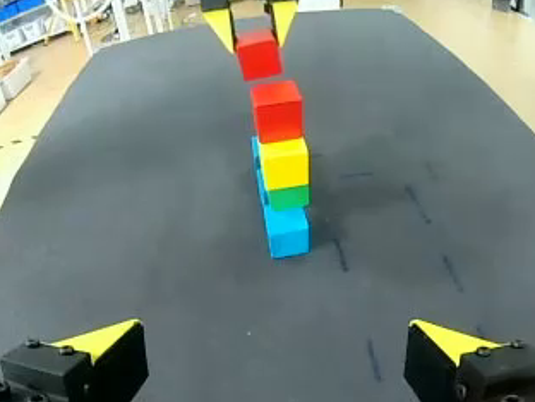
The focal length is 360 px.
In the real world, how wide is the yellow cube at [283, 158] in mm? 29 millimeters
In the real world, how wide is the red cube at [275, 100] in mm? 30 millimeters
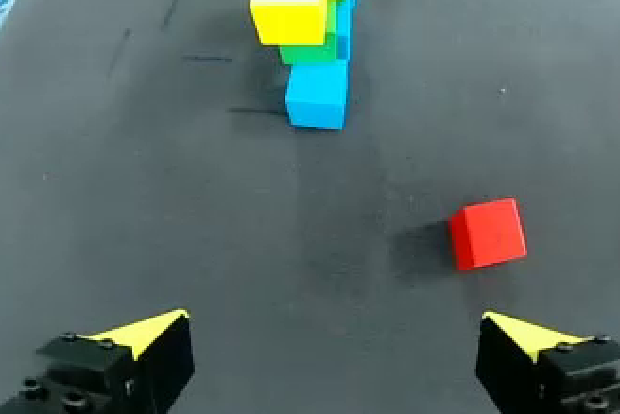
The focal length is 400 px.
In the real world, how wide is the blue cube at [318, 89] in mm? 32 millimeters
